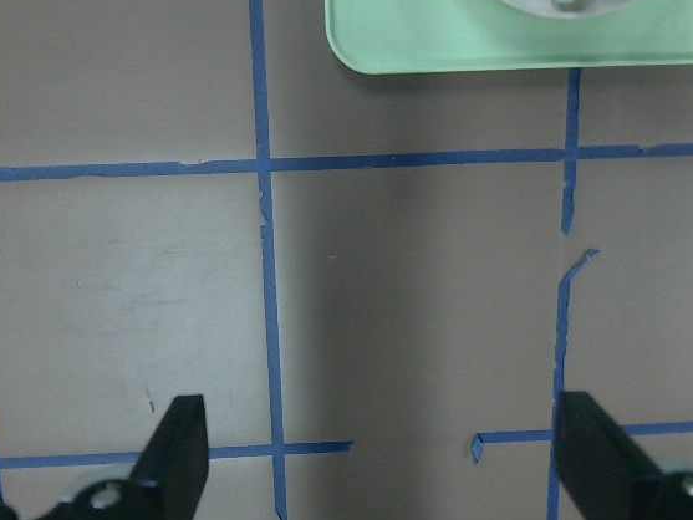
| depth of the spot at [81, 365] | 461 mm. |
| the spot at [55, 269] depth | 445 mm. |
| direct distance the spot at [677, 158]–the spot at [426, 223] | 202 mm. |
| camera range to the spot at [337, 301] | 464 mm. |
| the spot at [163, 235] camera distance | 445 mm. |
